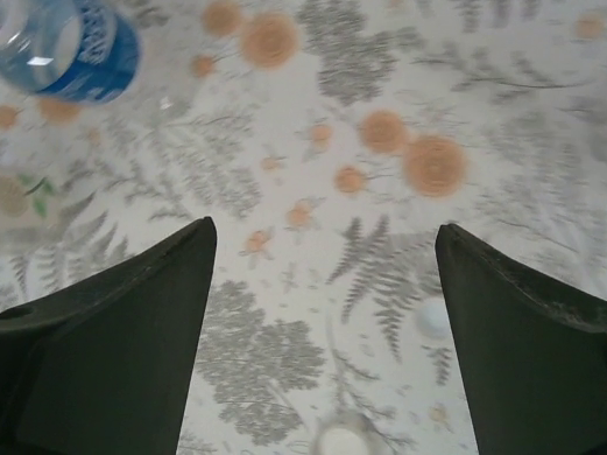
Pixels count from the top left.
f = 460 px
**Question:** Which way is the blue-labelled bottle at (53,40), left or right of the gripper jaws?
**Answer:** left

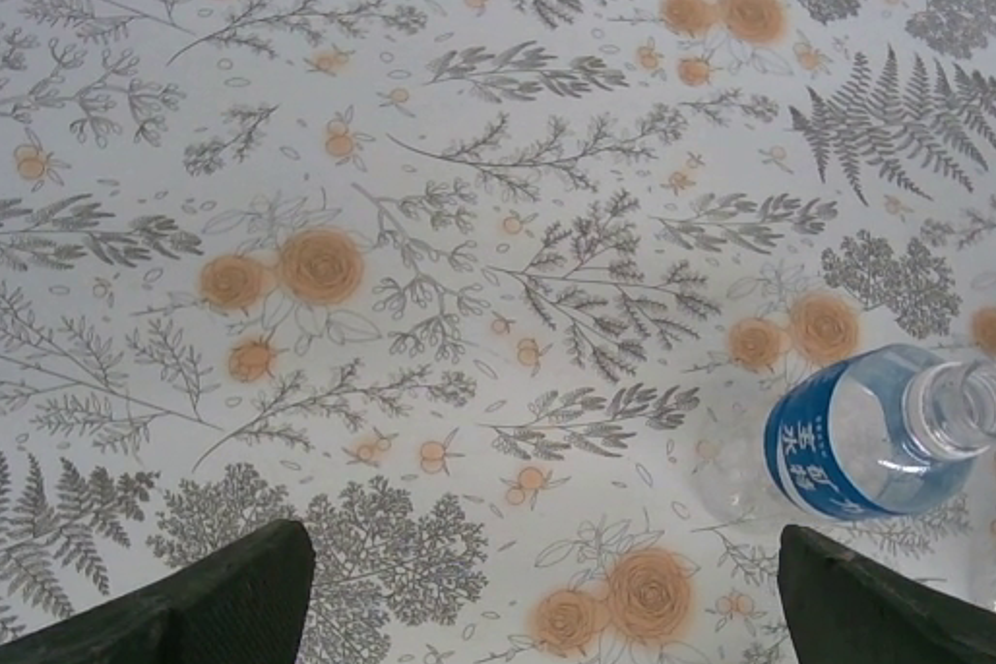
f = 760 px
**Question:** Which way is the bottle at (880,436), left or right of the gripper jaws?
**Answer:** right

